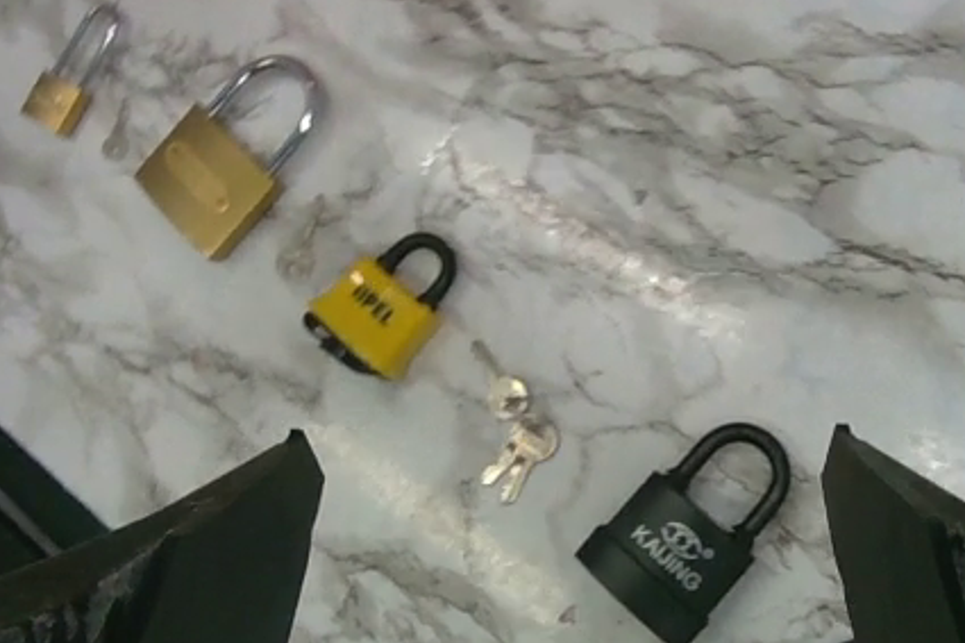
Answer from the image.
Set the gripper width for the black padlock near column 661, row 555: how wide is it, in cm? 5.1 cm
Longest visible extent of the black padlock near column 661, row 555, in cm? 8.8 cm
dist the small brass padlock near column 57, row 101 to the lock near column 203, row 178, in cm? 11.2 cm
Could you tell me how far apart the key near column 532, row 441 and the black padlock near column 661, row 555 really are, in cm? 8.0 cm
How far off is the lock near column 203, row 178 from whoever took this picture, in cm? 43.0 cm
